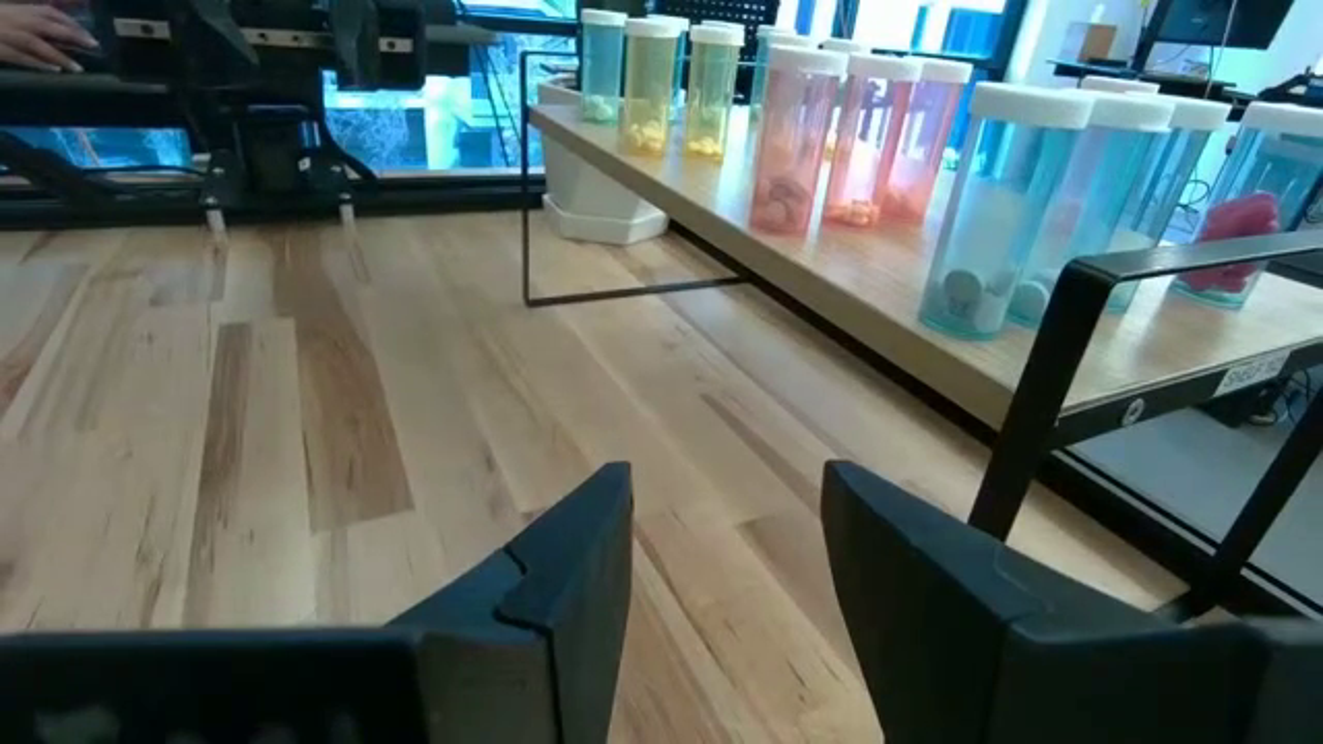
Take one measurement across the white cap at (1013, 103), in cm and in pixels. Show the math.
True size ~ 2.6 cm
Edges: (972, 98), (1091, 113)
Size in the image = sqrt((1091 - 972)**2 + (113 - 98)**2) = 120 px
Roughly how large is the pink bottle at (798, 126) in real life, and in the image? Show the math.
True size ~ 6.0 cm
Edges: (784, 232), (809, 49)
Size in the image = sqrt((809 - 784)**2 + (232 - 49)**2) = 185 px
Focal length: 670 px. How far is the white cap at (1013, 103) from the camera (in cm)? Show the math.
Distance = focal length * true size / size in the image = 670 * 2.6 / 120 = 14.5 cm
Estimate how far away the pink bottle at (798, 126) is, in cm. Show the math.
Distance = focal length * true size / size in the image = 670 * 6.0 / 185 = 21.7 cm
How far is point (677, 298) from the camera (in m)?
0.560
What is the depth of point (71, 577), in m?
0.255
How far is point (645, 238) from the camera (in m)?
0.683
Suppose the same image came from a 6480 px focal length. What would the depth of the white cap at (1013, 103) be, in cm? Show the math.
Distance = focal length * true size / size in the image = 6480 * 2.6 / 120 = 140.4 cm
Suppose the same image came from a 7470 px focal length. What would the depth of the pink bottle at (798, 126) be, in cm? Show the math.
Distance = focal length * true size / size in the image = 7470 * 6.0 / 185 = 242.3 cm
